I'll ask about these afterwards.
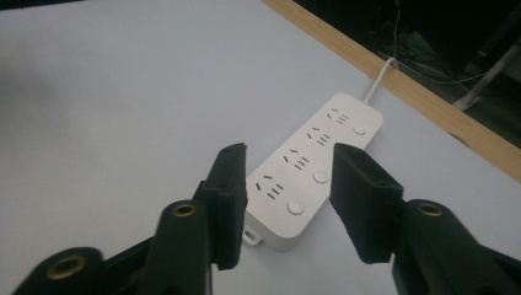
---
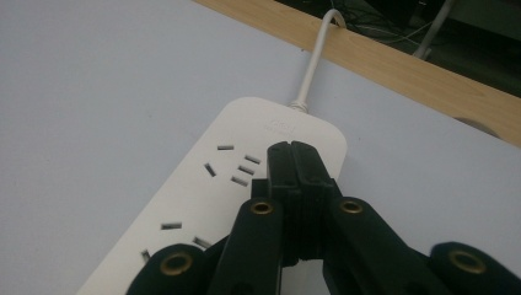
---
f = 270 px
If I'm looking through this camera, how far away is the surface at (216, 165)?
approximately 4.7 inches

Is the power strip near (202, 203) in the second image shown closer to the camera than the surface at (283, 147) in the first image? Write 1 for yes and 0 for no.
1

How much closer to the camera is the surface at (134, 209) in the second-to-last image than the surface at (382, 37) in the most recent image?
53.0 inches

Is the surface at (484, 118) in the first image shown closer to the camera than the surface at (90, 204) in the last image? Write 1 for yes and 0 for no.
0

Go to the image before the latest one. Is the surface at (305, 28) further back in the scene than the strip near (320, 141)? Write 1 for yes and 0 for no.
1

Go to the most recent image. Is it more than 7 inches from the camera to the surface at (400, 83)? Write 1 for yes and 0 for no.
1

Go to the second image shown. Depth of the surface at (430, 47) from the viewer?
approximately 60.8 inches

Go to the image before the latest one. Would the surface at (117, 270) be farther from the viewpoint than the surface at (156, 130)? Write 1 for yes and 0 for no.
0

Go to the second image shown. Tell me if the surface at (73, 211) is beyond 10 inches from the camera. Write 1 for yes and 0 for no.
0

